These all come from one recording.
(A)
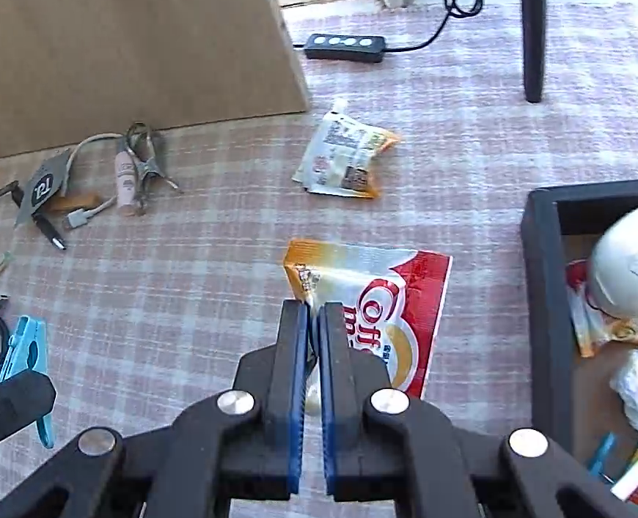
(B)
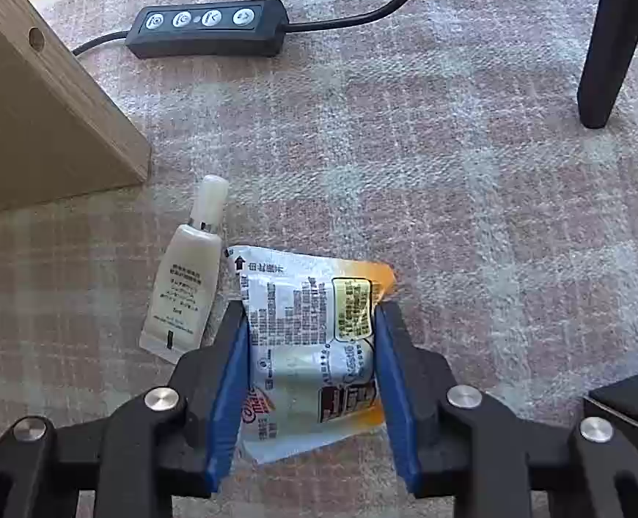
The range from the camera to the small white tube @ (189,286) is 6.0 inches.
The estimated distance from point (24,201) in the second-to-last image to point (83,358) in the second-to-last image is 7.5 inches.
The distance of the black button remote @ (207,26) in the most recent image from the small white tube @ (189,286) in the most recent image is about 3.9 inches.
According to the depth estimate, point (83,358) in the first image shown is 12.7 inches from the camera.
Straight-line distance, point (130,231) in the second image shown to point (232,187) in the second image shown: 1.8 inches.
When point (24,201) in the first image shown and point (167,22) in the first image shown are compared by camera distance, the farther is point (24,201) in the first image shown.
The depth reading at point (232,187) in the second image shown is 6.3 inches.
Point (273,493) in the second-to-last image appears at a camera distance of 2.8 inches.
